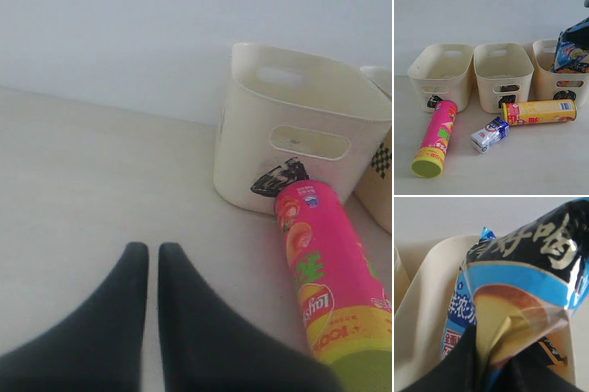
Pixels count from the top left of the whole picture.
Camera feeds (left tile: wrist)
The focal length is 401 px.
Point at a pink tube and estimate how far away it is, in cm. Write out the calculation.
Pixel: (328, 286)
Endpoints: (302, 316), (375, 277)
Apparent span = sqrt((375 - 302)^2 + (316 - 277)^2) = 83 px
Physical span ≈ 6.3 cm
Distance = focal length * physical span / apparent span = 401 * 6.3 / 83 = 30.4 cm
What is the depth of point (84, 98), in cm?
67.3
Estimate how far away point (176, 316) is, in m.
0.074
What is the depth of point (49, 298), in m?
0.327
